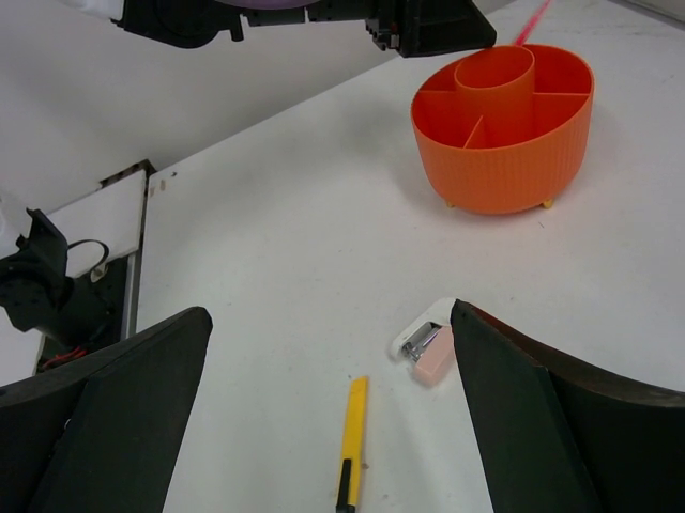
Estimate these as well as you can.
**If the camera were centred on the cup near (503, 118) and should pan to centre the yellow-black pen near (351, 454), which pan direction would be an error, right or left?
(A) right
(B) left**
(A)

**If the cup near (503, 118) were slid straight up to the top edge of the photo, would it still be in the left half?
(A) no
(B) yes**
(A)

